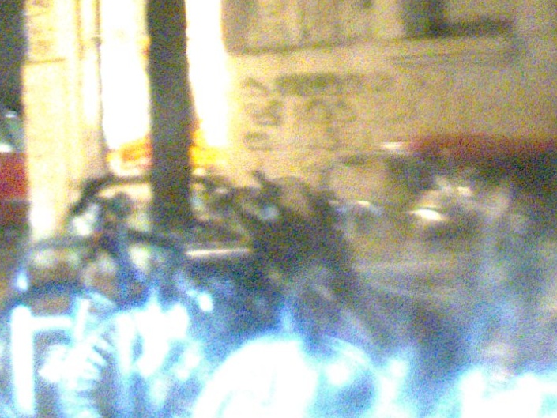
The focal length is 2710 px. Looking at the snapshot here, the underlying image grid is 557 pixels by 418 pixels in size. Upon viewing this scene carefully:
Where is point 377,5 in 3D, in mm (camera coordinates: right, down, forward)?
(665, -1359, 18195)

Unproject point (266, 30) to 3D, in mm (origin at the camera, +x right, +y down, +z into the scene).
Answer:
(-86, -1257, 19202)

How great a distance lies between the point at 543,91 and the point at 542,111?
0.14 metres

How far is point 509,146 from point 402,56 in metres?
2.14

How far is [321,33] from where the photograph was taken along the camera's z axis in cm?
1886

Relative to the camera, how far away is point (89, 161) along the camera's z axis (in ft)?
69.1

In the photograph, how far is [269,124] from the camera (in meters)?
19.3

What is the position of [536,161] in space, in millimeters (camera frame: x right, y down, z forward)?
(1453, -267, 15270)

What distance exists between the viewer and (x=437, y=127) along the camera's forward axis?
1767 centimetres

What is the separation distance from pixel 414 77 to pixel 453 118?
532 millimetres

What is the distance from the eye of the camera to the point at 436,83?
17741 millimetres

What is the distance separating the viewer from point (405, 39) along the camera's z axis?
17975mm

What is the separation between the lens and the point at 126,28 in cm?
2104

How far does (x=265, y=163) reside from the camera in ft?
63.6

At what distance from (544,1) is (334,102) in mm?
2400

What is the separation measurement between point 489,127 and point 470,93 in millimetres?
257

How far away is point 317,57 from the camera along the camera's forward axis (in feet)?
61.9
